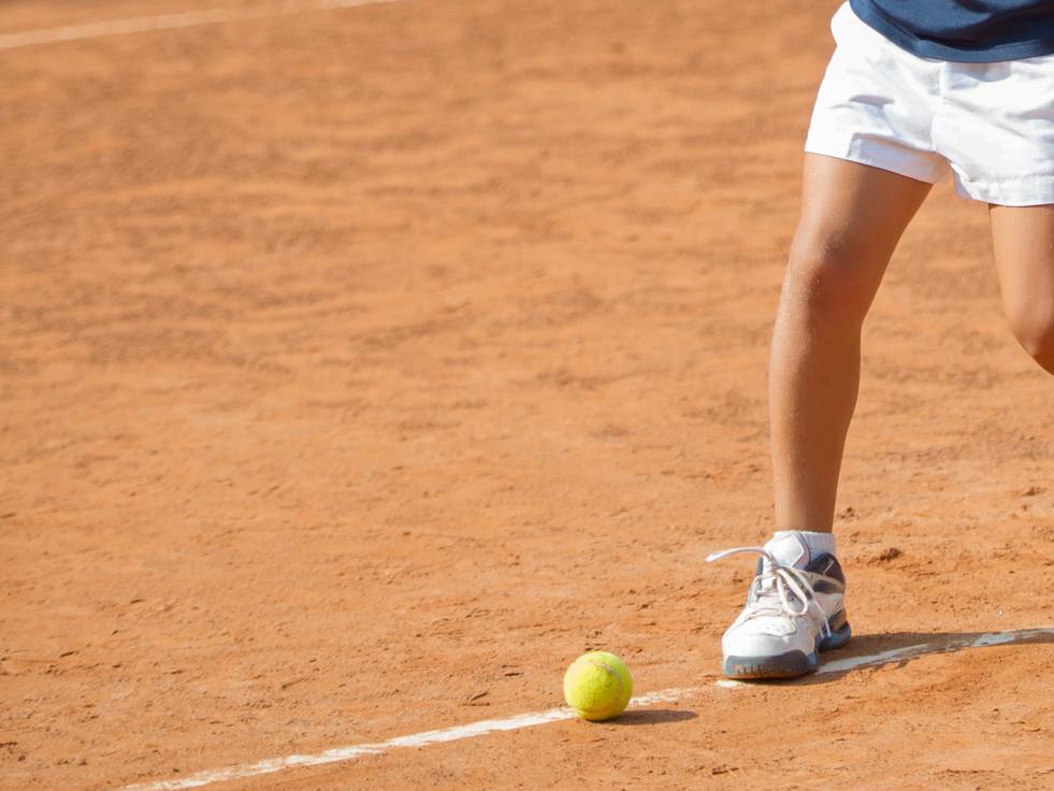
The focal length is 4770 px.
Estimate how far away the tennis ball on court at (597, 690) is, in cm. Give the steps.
Opposite edges: (597, 650), (597, 721)
Actual span ≈ 8.4 cm
Apparent span = 721 - 650 = 71 px
Depth = focal length · actual span / apparent span = 4770 · 8.4 / 71 = 564.3 cm
